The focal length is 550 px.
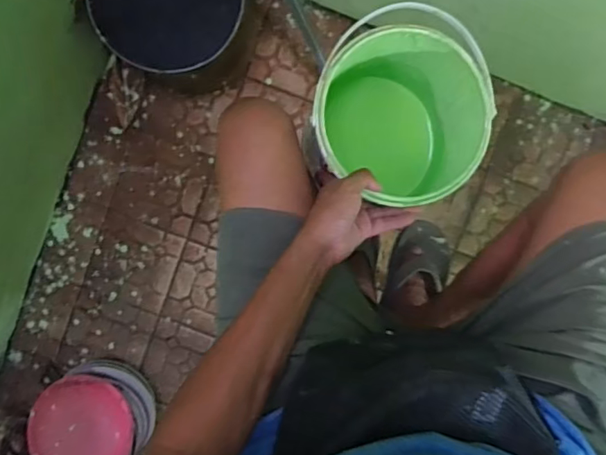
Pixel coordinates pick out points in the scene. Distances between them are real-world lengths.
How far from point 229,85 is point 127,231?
0.43 metres

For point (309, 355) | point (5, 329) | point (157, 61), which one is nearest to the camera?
point (309, 355)

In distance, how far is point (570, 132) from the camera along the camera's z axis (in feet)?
4.17

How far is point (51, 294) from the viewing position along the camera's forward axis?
1.35 metres

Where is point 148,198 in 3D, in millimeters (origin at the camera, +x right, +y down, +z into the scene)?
(-375, -69, 1330)

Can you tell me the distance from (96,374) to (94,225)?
0.37 m

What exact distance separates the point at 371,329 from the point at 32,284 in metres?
1.08

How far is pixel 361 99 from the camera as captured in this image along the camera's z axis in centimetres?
71.6

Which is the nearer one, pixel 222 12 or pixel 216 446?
pixel 216 446

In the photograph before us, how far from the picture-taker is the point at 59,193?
4.313 feet

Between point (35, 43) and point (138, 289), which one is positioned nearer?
point (35, 43)

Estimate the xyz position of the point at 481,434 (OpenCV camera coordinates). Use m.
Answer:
(0.140, 0.163, 0.427)

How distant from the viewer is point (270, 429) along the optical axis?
1.581 feet

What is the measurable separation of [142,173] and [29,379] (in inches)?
23.41

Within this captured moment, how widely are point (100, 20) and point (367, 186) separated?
2.558 feet

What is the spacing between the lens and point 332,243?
52.0 centimetres

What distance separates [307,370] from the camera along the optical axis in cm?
48.0

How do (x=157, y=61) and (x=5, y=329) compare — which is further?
(x=5, y=329)

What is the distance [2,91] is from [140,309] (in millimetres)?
609

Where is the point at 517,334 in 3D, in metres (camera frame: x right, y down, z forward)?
(0.211, 0.106, 0.537)

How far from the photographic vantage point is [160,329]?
52.85 inches

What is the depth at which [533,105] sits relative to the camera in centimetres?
127.7

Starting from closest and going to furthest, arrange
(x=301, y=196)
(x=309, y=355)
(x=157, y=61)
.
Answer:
(x=309, y=355)
(x=301, y=196)
(x=157, y=61)
